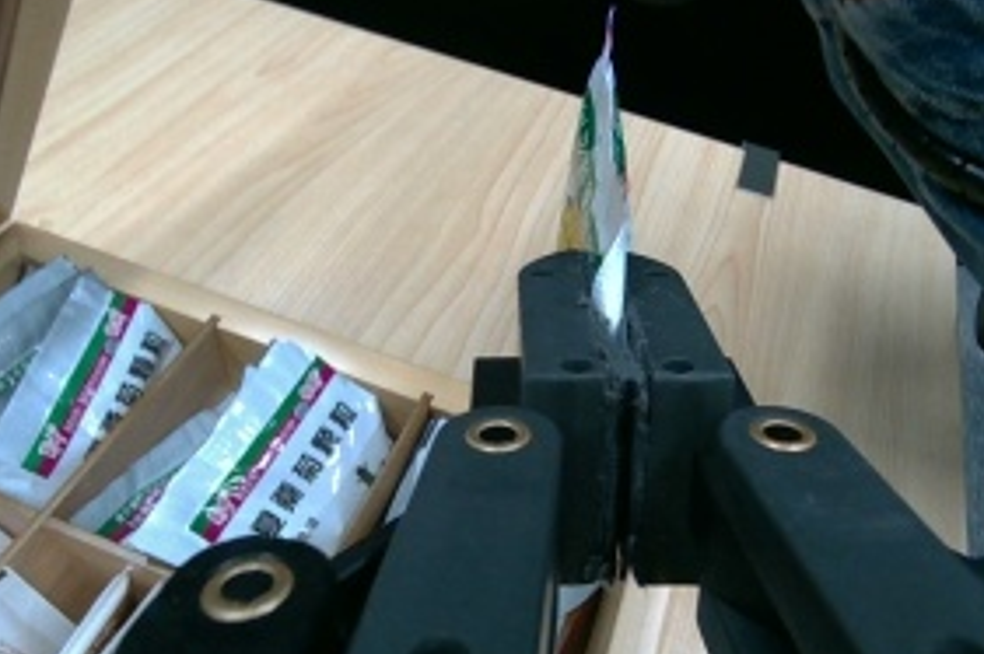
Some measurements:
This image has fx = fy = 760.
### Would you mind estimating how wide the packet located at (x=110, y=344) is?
27 mm.

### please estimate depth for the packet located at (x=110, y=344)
216 mm.

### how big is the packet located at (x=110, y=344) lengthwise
64 mm.

